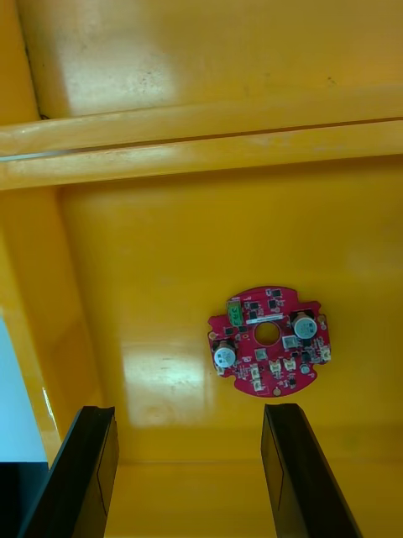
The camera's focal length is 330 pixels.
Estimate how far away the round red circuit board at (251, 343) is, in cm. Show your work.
Actual span ≈ 9.2 cm
Edges: (209, 348), (328, 335)
Apparent span = √((328 − 209)² + (348 − 335)²) = 120 px
Distance = focal length × actual span / apparent span = 330 × 9.2 / 120 = 25.3 cm
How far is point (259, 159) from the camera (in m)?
0.163
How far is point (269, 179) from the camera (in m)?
0.226
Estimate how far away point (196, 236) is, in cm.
24.3
